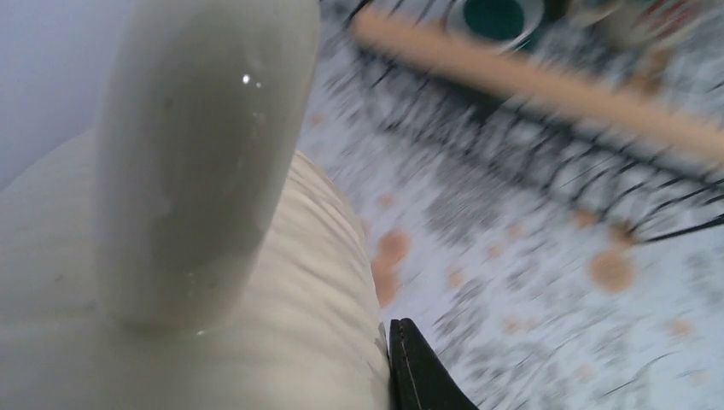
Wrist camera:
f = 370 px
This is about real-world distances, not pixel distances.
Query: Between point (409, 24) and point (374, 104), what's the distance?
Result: ~21.9cm
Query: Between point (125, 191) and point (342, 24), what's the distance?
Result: ~45.1cm
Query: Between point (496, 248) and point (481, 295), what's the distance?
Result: ~4.9cm
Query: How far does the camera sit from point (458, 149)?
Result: The depth is 40.0cm.
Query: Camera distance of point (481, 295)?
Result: Looks like 34.7cm.
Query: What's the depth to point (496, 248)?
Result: Around 36.0cm.
